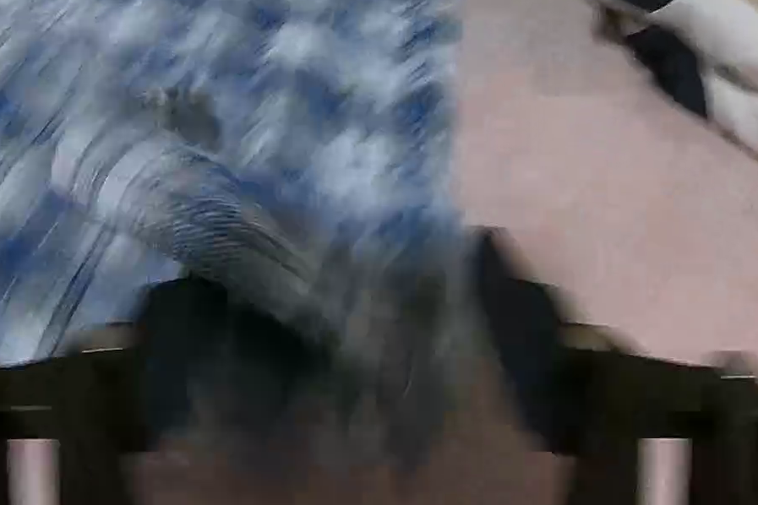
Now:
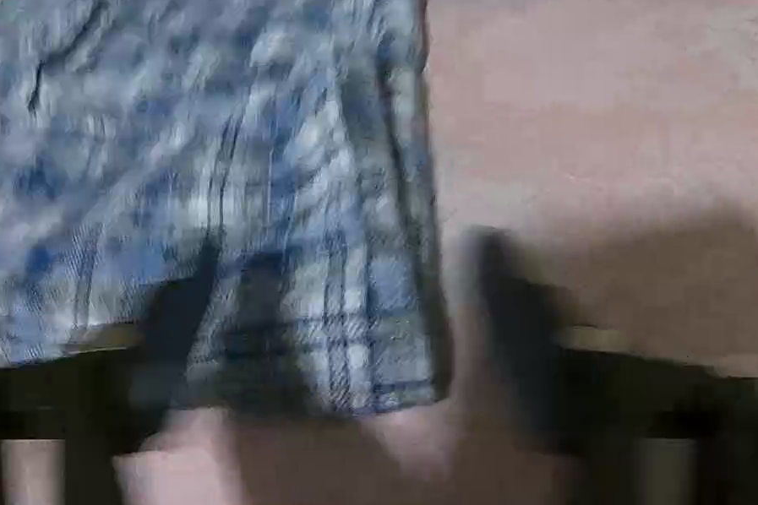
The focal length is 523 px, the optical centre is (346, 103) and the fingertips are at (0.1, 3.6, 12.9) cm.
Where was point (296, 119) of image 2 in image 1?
[319, 139]
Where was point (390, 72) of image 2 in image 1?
[434, 129]
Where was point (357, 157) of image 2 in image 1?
[383, 207]
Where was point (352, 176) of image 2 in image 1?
[376, 223]
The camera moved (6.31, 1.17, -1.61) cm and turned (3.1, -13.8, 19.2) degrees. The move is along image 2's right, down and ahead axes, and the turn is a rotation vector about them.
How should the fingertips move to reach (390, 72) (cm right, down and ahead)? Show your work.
In image 1: (434, 129)
Lens distortion: small
Corrected for the turn = (434, 129) rotated by (-3.1, 13.8, -19.2) degrees = (579, 105)
Shift in x = 579 - 390 = 189 px
Pixels from centre = 579 - 346 = 233 px
Depth = (focal length × move right - pixels from centre × move ahead) / shift = (523 × 6.31 - 233 × (-1.61)) / 189 = (3300.13 - (-375.13)) / 189 = 3675.26 / 189 = 19.4 cm
Right of the camera = (x - centre x) × depth / focal length = (390 - 346) × 19.4 / 523 = 1.6 cm
Down from the camera = (y - centre y) × depth / focal length = (72 - 103) × 19.4 / 523 = -1.1 cm
Offset = (right, down, depth) - fingertips = (1.6, -1.1, 19.4) - (0.1, 3.6, 12.9) = (1.5, -4.7, 6.5) cm
Between the fingers? no
